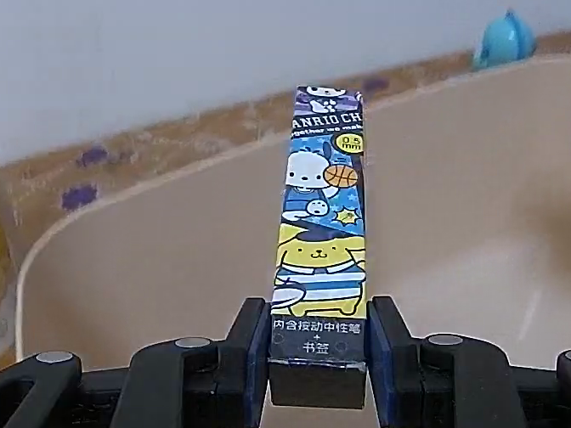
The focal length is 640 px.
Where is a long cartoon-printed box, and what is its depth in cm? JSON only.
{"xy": [318, 366], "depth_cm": 12.3}
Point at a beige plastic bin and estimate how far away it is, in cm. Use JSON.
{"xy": [516, 228], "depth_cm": 35.8}
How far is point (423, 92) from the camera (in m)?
0.295
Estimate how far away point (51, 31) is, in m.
0.464
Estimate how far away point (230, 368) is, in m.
0.103
